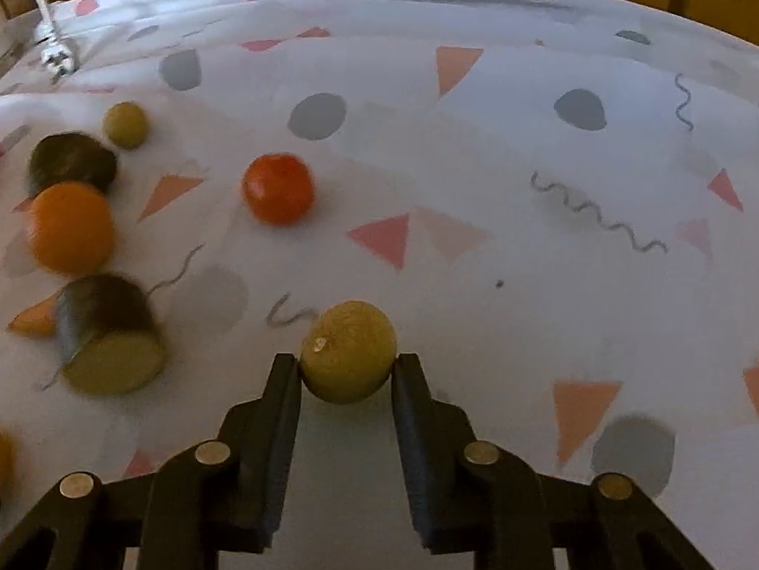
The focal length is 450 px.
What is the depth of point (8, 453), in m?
0.114
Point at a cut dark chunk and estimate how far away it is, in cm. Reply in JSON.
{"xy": [109, 336], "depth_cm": 11.7}
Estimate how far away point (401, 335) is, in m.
0.146
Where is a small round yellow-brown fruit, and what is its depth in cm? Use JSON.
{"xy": [348, 351], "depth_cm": 11.1}
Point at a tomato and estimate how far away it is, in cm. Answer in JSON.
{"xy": [278, 189], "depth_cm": 17.0}
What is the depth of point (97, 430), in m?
0.126
